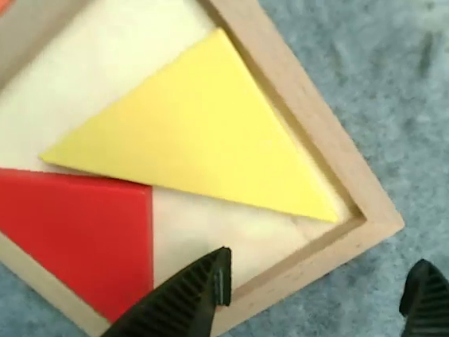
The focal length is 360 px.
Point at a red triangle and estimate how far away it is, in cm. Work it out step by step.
Position in the image: (84, 226)
Edge pixels: (12, 240), (151, 253)
Span in the image = √((151 − 12)² + (253 − 240)²) = 140 px
True span ≈ 4.8 cm
Distance = focal length × true span / span in the image = 360 × 4.8 / 140 = 12.3 cm
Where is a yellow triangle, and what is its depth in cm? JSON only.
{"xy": [197, 130], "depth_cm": 11.5}
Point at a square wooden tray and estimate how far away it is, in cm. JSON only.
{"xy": [370, 218], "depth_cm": 12.4}
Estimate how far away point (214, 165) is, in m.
0.119
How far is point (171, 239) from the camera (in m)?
0.134
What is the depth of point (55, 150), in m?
0.115
